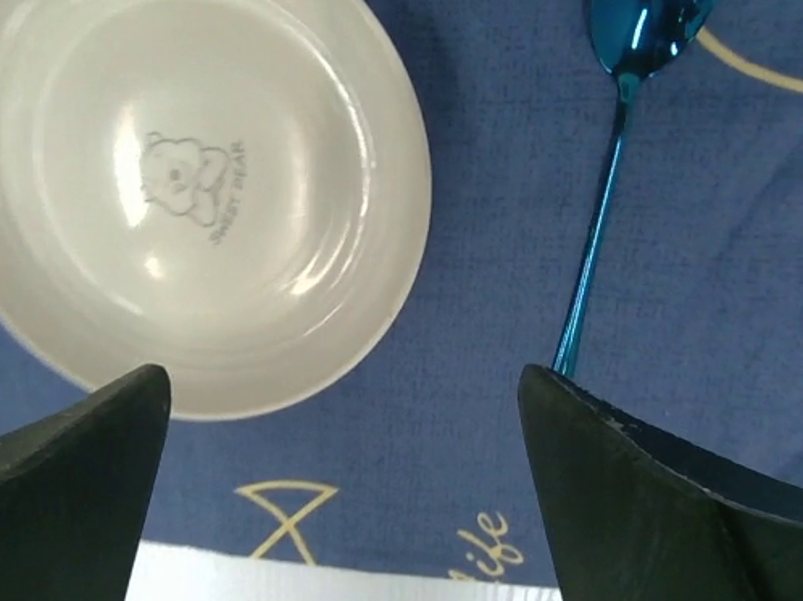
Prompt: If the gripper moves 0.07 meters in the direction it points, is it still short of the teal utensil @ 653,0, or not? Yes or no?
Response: Yes.

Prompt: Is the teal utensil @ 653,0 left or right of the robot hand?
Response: The answer is right.

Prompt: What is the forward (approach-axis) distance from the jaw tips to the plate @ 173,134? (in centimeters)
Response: Roughly 13.1 centimeters.

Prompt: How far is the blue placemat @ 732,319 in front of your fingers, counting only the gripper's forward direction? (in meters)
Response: Approx. 0.071 meters.

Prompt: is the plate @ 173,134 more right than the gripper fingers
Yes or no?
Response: No.

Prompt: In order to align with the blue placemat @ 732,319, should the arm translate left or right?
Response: Right for the blue placemat @ 732,319.

